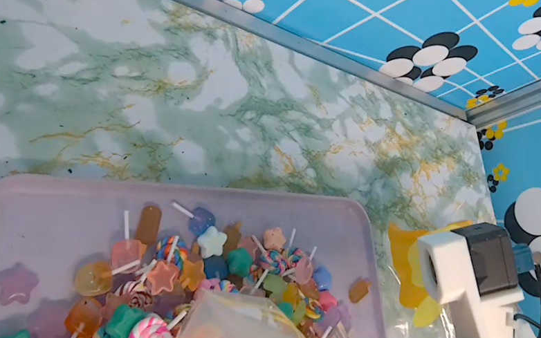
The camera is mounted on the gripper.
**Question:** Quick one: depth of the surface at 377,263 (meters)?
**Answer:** Approximately 0.561 meters

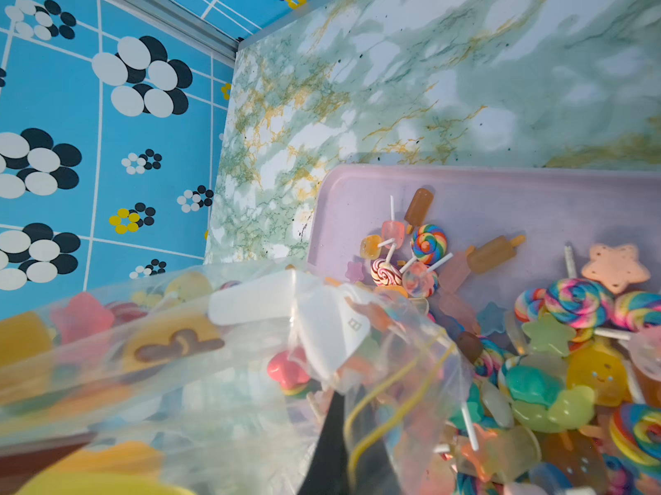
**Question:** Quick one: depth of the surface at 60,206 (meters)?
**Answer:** Approximately 0.491 meters

